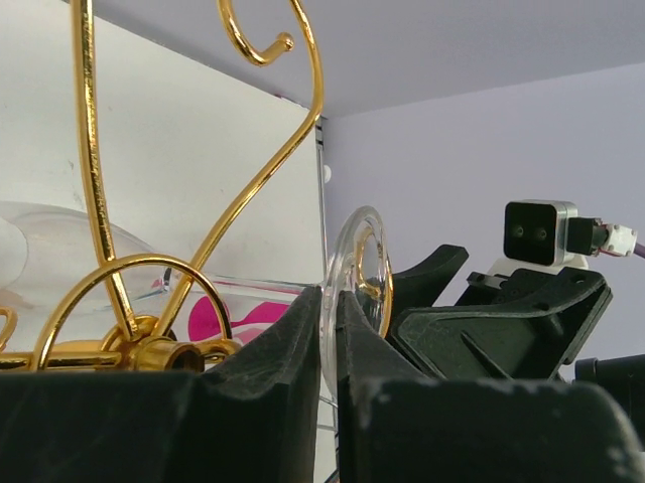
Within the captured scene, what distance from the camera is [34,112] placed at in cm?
40.0

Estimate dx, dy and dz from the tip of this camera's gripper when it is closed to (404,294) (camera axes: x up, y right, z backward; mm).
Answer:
(-14, 49, -121)

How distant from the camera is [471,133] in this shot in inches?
31.06

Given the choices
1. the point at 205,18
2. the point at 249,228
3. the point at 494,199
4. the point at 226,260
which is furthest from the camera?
the point at 494,199

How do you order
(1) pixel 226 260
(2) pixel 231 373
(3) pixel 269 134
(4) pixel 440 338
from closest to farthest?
(2) pixel 231 373 < (4) pixel 440 338 < (1) pixel 226 260 < (3) pixel 269 134

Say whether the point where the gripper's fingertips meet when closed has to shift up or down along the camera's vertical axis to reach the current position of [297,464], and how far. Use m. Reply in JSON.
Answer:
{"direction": "down", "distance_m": 0.020}

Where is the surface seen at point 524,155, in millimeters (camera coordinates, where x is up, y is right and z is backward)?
(152, 357, -749)

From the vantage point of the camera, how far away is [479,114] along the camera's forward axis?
78.1cm

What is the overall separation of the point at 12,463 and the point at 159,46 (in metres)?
0.579

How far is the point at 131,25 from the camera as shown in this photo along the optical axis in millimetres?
495

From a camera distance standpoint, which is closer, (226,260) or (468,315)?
(468,315)

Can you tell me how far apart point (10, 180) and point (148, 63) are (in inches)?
8.35

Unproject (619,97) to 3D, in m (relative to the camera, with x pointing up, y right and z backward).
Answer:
(0.235, 0.483, -0.679)

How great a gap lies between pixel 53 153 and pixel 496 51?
57.4cm

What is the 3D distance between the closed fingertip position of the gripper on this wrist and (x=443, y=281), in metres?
0.158

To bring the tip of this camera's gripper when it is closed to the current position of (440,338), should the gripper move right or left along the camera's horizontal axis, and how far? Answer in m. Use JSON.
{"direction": "right", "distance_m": 0.049}

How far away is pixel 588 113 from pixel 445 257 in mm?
588

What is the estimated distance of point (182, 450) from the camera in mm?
33

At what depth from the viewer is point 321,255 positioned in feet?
2.805

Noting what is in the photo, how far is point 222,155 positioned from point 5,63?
26.8 centimetres

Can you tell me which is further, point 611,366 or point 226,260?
point 226,260

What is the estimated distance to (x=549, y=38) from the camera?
58.0 cm

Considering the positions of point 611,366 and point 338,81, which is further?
point 338,81

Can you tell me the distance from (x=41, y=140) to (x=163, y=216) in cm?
14.8

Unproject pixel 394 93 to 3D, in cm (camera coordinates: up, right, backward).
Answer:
(26.6, 13.0, -77.7)

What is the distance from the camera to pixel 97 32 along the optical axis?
457mm

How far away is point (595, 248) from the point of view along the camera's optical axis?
264 mm
